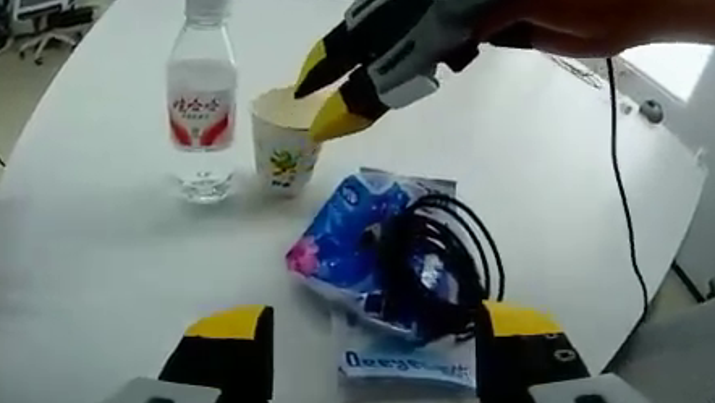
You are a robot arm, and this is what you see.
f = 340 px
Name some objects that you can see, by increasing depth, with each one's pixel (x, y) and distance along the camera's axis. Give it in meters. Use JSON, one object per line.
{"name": "blue plastic packet", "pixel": [335, 258], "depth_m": 0.242}
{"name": "white paper cup", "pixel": [287, 156], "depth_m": 0.270}
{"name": "coiled black cable", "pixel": [447, 230], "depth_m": 0.292}

